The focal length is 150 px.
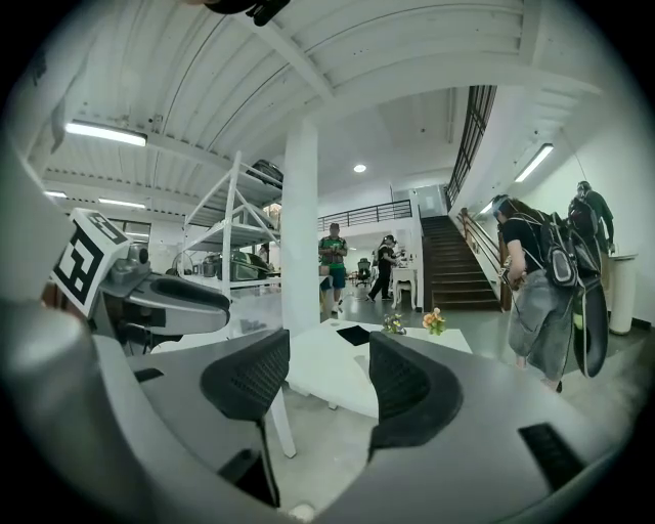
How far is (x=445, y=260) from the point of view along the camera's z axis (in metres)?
3.09

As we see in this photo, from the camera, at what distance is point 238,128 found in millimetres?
1503

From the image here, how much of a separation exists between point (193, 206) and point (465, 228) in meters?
7.01

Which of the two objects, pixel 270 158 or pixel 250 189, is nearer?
pixel 250 189

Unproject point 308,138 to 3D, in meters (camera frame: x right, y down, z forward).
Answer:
(-0.206, -1.193, 1.330)

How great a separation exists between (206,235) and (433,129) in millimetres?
6226

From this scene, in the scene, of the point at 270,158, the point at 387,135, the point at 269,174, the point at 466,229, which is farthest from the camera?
the point at 387,135

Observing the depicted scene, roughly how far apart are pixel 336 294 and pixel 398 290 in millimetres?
1294

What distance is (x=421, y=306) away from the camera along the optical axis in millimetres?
2357

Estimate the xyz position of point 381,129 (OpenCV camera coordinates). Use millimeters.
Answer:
(1582, -3890, 3799)

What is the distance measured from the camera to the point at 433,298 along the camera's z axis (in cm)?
245.1

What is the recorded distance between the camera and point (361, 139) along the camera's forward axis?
14.124 ft

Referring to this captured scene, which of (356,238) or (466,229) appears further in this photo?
(356,238)

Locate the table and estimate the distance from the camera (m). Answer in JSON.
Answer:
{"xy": [328, 368], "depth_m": 0.486}

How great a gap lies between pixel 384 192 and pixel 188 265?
7.01 m

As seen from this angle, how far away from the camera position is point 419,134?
3.79 metres

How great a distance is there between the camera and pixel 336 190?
734.0 centimetres

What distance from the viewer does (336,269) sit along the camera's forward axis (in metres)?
2.55
